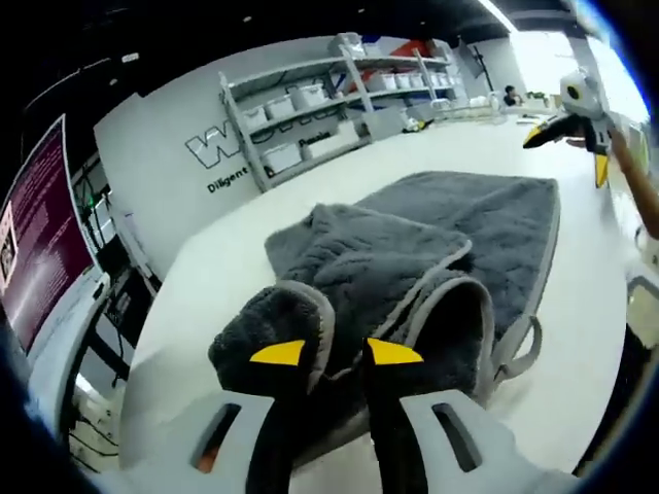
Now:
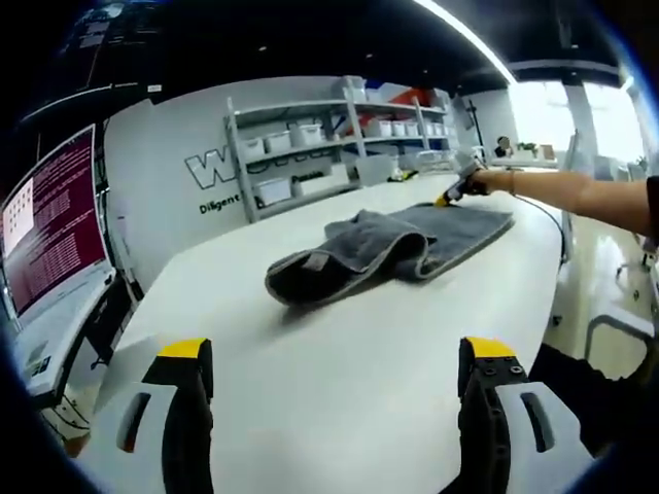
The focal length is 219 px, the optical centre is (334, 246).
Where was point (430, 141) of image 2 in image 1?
[437, 92]
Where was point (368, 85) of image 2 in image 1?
[364, 40]
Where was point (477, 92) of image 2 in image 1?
[478, 41]
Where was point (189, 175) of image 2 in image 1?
[192, 157]
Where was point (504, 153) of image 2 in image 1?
[513, 102]
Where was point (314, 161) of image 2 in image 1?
[320, 122]
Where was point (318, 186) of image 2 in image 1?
[328, 147]
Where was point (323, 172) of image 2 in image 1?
[331, 132]
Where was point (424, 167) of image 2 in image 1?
[438, 116]
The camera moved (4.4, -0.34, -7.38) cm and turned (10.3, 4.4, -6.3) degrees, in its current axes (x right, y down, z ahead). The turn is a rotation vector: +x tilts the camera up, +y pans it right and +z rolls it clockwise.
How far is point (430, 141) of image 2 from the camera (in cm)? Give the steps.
In image 1: (437, 92)
Lens distortion: too large to triangulate
Estimated depth ≈ 402.9 cm
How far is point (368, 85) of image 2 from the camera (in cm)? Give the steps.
In image 1: (364, 40)
Lens distortion: too large to triangulate
Estimated depth ≈ 323.8 cm
